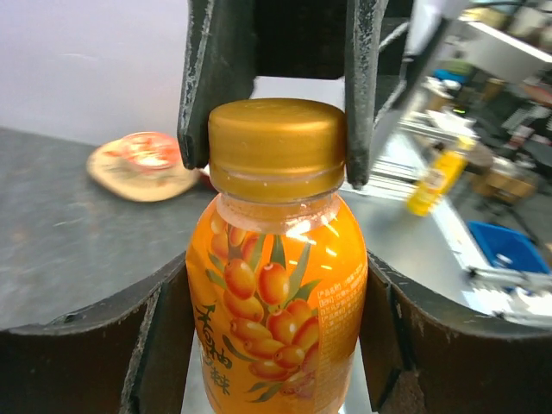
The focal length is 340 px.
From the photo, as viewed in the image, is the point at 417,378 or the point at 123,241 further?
the point at 123,241

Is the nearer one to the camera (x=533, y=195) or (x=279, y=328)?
(x=279, y=328)

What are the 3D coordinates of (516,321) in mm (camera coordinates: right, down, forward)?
(471, 227, 668)

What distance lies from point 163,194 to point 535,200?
3588mm

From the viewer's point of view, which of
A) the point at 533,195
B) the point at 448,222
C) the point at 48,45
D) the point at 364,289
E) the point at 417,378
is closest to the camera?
the point at 417,378

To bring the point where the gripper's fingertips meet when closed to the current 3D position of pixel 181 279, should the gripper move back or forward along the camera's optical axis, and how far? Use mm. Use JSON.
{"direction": "back", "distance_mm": 40}

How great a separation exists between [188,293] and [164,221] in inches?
21.30

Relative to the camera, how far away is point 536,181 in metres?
2.864

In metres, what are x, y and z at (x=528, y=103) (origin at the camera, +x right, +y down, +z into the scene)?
(2.610, -1.101, 3.522)

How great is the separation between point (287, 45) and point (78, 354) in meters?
0.136

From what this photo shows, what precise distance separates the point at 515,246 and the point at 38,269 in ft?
6.162

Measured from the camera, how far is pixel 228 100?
4.41 inches

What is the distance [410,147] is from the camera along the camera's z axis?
45.94 inches

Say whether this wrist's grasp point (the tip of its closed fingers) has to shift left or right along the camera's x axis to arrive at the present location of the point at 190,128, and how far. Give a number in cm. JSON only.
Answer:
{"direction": "left", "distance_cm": 2.2}

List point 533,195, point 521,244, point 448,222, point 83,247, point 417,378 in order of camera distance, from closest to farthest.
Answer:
1. point 417,378
2. point 83,247
3. point 448,222
4. point 521,244
5. point 533,195

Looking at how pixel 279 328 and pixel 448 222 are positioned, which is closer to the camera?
pixel 279 328

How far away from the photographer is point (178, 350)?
4.16 inches

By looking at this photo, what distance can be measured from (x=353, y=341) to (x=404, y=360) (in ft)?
0.100

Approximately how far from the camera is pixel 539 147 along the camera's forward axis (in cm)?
238.4

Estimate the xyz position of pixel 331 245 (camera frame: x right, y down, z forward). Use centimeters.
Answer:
(1.5, 1.1, 9.7)

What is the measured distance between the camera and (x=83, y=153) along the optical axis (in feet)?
2.259

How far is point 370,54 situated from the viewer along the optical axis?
0.278 feet

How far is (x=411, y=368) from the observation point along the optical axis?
7.8 cm

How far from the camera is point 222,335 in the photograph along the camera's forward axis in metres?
0.098

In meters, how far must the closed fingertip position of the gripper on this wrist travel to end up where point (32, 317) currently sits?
0.455

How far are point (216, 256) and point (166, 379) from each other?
0.124 ft

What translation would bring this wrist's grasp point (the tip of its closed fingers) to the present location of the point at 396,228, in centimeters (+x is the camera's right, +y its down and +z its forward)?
(27.9, 3.2, 66.1)
